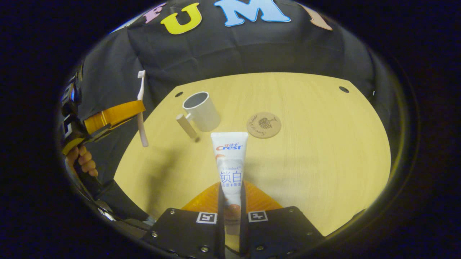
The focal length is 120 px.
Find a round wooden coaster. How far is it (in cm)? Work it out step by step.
Location: (263, 124)
Opposite edges: (246, 125), (281, 125)
Size in the image = 281 - 246 = 35 px
Physical size ≈ 9.0 cm
Depth = focal length × physical size / size in the image = 120 × 9.0 / 35 = 30.9 cm
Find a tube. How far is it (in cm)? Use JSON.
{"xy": [229, 141], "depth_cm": 12.3}
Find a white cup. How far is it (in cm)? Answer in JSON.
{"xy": [199, 108], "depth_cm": 25.9}
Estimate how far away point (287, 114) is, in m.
0.297
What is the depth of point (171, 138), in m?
0.356
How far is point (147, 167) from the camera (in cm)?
30.6
